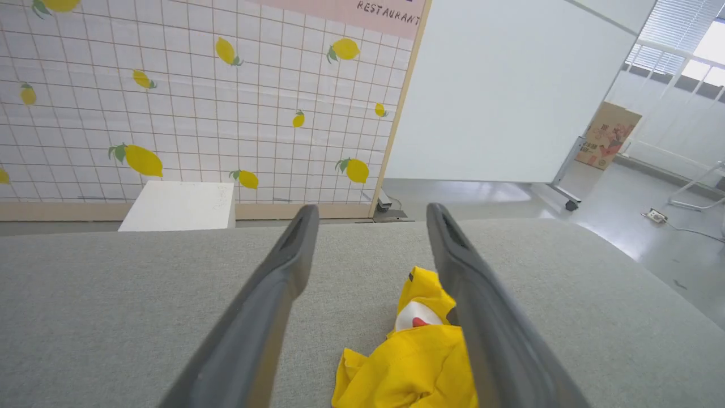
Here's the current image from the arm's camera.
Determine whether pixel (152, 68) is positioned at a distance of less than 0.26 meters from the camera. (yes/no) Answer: no
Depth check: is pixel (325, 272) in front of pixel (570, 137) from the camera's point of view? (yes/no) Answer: yes
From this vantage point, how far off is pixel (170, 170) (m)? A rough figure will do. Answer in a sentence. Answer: In this image, the depth of pixel (170, 170) is roughly 0.73 meters.
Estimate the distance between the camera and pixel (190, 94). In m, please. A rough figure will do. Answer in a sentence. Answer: As far as I can tell, pixel (190, 94) is 0.64 meters from the camera.
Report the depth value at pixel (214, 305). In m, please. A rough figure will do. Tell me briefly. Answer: The distance between the lens and pixel (214, 305) is 0.25 meters.
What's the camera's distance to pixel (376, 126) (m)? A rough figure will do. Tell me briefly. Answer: Pixel (376, 126) is at a depth of 0.84 meters.
